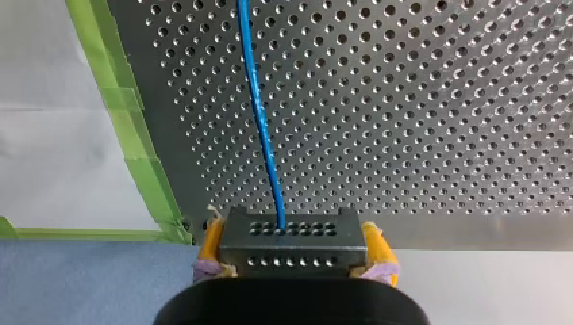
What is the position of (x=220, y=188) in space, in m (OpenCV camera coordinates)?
(-0.081, 0.018, 0.490)

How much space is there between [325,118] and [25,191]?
1.420 ft

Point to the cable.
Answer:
(261, 107)

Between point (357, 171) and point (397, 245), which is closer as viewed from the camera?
point (357, 171)

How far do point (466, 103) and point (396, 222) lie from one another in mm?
170

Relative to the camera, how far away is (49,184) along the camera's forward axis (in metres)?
0.538

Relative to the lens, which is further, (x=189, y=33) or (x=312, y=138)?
(x=312, y=138)

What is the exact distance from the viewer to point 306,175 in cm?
45.9

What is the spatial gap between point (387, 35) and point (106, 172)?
0.363 meters

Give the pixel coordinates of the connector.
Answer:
[291, 234]

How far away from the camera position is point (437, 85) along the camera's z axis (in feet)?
1.214

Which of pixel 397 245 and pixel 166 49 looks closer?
pixel 166 49

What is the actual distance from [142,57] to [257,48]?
11.4 cm

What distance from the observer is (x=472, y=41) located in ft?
1.118

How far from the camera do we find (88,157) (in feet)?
1.610

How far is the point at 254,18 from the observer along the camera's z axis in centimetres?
35.2

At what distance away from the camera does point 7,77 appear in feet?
1.459

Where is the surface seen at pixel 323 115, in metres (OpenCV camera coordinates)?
(0.035, -0.058, 0.406)

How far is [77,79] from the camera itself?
16.56 inches
